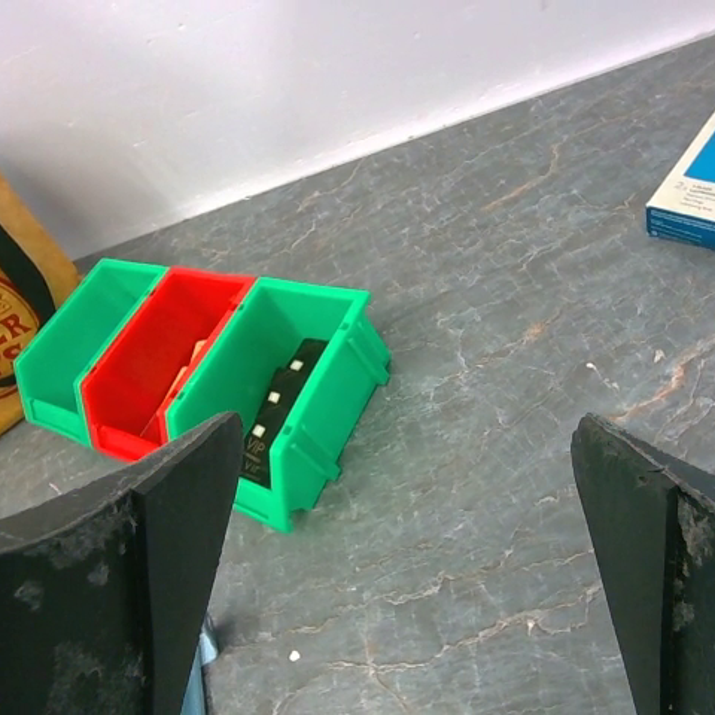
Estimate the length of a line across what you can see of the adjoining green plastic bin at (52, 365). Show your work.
Actual size ≈ 18.4 cm
Opposite edges: (42, 427), (114, 260)
Size in pixels = √((114 − 42)² + (427 − 260)²) = 182 px
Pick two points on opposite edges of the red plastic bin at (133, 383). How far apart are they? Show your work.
Actual size ≈ 18.4 cm
Opposite edges: (101, 452), (201, 272)
Size in pixels = √((201 − 101)² + (452 − 272)²) = 206 px
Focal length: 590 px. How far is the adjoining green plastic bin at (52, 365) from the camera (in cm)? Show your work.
Depth = focal length × actual size / size in pixels = 590 × 18.4 / 182 = 59.6 cm
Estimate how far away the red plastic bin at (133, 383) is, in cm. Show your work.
Depth = focal length × actual size / size in pixels = 590 × 18.4 / 206 = 52.7 cm
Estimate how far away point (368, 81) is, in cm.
67.5
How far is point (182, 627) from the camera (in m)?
0.11
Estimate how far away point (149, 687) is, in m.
0.10
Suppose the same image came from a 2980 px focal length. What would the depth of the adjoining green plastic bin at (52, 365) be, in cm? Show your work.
Depth = focal length × actual size / size in pixels = 2980 × 18.4 / 182 = 301.3 cm
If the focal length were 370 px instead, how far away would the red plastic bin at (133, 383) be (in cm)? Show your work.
Depth = focal length × actual size / size in pixels = 370 × 18.4 / 206 = 33.0 cm
